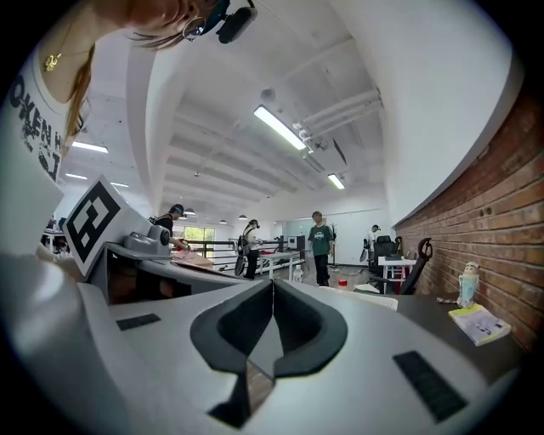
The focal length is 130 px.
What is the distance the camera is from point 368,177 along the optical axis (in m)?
3.959

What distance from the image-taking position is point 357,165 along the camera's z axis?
3.336 m

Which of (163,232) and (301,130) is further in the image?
(301,130)

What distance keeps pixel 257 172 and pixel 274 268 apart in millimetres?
3698

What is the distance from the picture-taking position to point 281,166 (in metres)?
4.032

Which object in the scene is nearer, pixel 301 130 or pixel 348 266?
pixel 301 130

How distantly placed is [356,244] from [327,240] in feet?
8.762

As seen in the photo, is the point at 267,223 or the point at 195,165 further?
the point at 267,223

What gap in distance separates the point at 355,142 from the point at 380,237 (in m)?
2.400

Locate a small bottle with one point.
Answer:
[467, 285]

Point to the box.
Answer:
(379,296)

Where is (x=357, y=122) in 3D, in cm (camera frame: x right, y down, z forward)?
(155.6, -176.4, 183.2)

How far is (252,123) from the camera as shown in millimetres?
2384

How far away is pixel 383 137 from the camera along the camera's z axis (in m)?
1.782

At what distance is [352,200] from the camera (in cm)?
471.6

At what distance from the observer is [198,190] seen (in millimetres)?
5602

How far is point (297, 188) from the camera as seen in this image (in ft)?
20.446

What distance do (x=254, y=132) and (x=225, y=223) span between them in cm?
418.4

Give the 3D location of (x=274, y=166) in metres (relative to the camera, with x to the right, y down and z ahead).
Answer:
(0.016, -1.624, 4.021)
